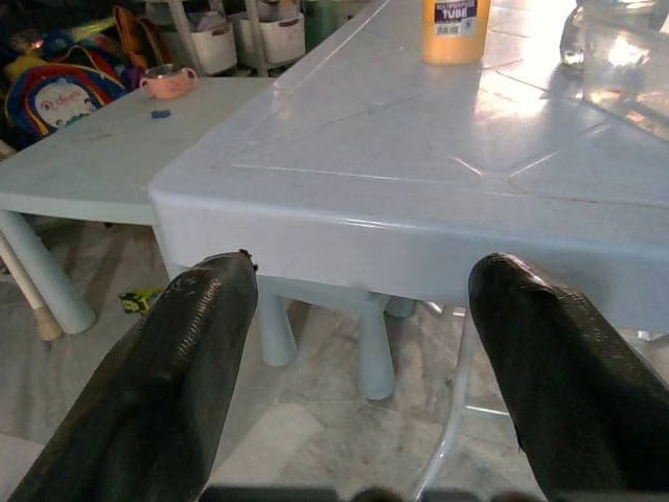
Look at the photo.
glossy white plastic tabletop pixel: (439, 157)
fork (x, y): Not in frame.
